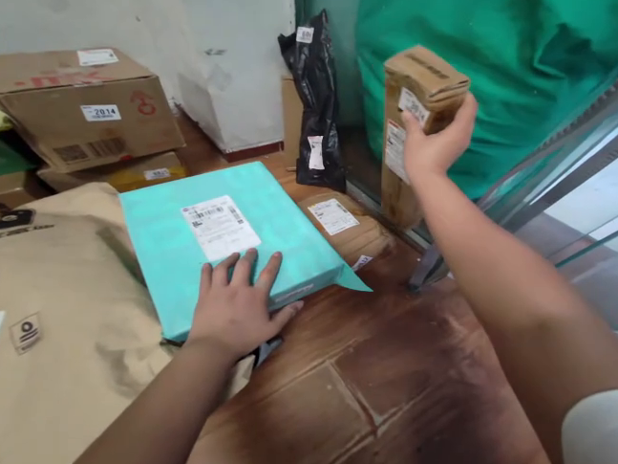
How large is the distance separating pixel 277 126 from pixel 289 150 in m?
0.143

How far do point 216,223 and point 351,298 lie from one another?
15.87 inches

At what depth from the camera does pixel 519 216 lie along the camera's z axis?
493 mm

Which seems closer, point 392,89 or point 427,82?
point 427,82

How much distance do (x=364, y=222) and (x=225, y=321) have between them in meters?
0.409

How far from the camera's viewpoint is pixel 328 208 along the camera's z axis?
0.701 meters

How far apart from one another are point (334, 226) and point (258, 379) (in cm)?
40.1

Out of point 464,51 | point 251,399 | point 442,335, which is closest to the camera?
point 464,51

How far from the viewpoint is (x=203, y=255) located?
0.430 meters

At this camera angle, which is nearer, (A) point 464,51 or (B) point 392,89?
(B) point 392,89

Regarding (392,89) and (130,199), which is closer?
(392,89)

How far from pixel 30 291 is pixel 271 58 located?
0.845 m

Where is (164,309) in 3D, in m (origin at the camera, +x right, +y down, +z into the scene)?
(-0.165, 0.114, 0.385)

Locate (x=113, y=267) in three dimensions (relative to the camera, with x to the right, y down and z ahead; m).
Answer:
(-0.278, 0.063, 0.473)

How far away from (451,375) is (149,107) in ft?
3.155

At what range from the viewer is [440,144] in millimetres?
305

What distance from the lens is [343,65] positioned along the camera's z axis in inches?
27.93

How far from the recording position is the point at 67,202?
66.4 cm

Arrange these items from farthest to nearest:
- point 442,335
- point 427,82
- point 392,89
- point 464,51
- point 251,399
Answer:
point 442,335
point 251,399
point 464,51
point 392,89
point 427,82

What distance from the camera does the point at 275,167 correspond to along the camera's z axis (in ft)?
3.344

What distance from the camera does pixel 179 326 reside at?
377mm

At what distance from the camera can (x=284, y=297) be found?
0.436m

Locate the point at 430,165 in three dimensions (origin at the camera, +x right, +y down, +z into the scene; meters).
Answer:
(0.135, -0.098, 0.310)
